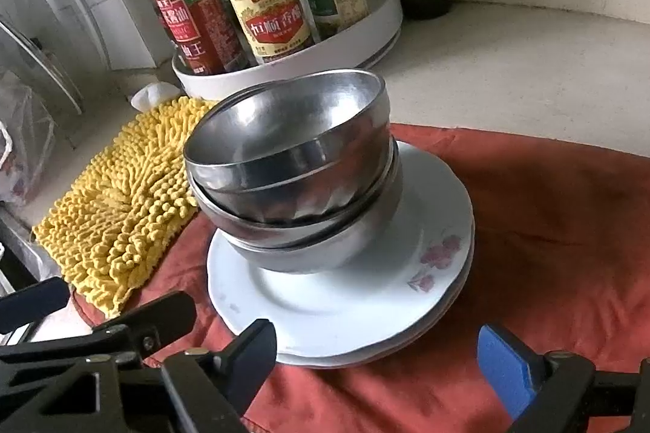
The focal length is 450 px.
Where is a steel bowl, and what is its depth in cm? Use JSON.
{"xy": [293, 150], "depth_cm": 19.1}
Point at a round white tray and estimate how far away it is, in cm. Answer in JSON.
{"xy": [364, 43], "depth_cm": 44.8}
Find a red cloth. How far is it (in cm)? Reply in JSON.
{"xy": [619, 259], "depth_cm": 25.0}
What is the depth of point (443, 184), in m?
0.289
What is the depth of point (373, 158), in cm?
21.4
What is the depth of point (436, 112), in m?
0.396
